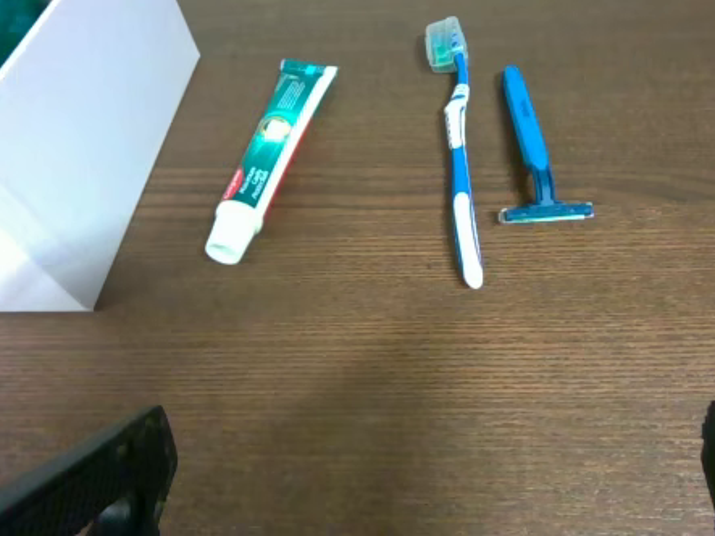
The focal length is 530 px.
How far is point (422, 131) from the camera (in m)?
0.30
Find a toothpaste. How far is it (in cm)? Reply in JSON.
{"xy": [305, 78], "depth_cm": 30.9}
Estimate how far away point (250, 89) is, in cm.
32.5
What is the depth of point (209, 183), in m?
0.28
